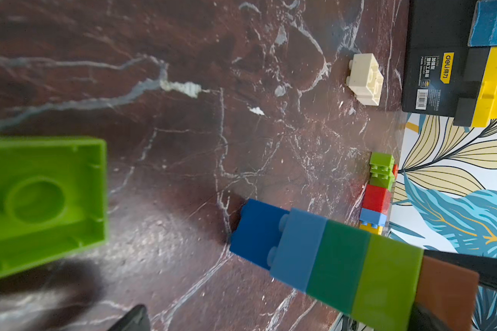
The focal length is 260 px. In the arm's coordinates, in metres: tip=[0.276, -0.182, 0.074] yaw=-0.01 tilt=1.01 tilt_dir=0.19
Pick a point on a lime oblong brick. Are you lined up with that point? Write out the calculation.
Lime oblong brick: at (4, 210)
Going straight down, the gripper lands at: (175, 258)
Gap right in the image: about -0.050 m
Gap up in the image: about 0.048 m
Image right, in the arm's axes = (cos(yaw), sin(yaw)) = (cos(-0.01), sin(-0.01)) = (1.000, -0.010)
Image up, in the arm's axes = (-sin(yaw), cos(yaw)) = (0.010, 1.000)
Move = gap right * image right + gap up * image up = -0.050 * (1.000, -0.010) + 0.048 * (0.010, 1.000) = (-0.050, 0.049) m
Target = tip + move = (0.276, -0.182) + (-0.050, 0.049) = (0.226, -0.133) m
Distance to move = sqrt((-0.050)^2 + 0.049^2) = 0.070 m
Lined up (within 0.02 m)? 0.070 >= 0.02, so no
